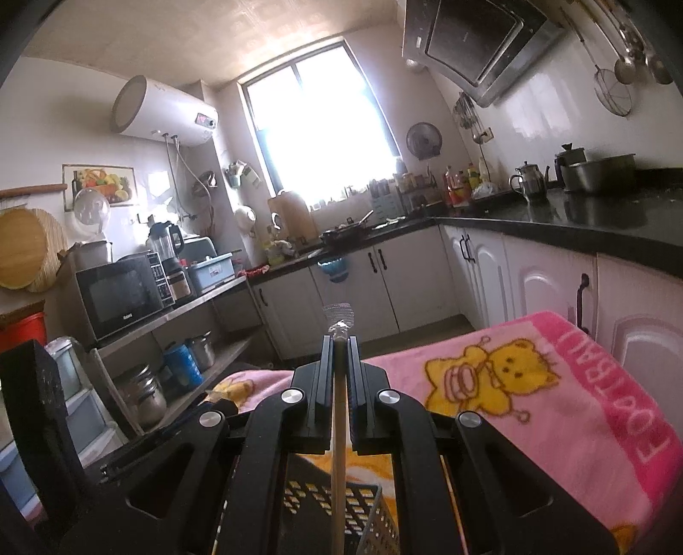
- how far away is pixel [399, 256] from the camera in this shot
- 151.1 cm
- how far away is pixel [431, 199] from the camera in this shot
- 180.2 cm
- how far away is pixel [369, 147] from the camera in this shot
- 198.4 cm
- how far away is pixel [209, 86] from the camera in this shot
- 179.1 cm
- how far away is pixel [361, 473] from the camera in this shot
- 25.5 cm
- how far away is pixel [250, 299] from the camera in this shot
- 169.7 cm
